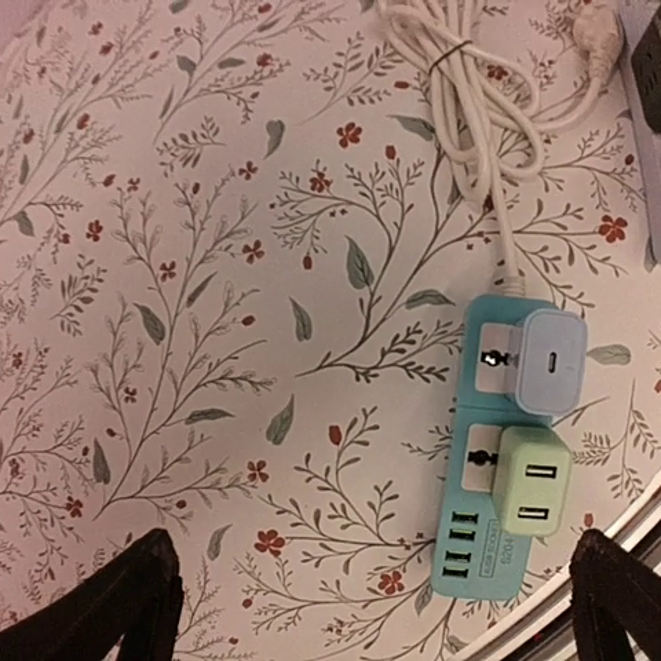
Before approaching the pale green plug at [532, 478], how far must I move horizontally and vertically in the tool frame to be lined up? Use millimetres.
right: 62 millimetres, then down: 40 millimetres
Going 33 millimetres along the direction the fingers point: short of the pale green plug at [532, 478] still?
yes
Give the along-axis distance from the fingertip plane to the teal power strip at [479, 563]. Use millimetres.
81 millimetres
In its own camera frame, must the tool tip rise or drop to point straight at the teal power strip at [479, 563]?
down
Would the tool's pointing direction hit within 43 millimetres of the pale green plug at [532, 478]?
no
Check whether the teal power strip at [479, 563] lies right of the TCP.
yes
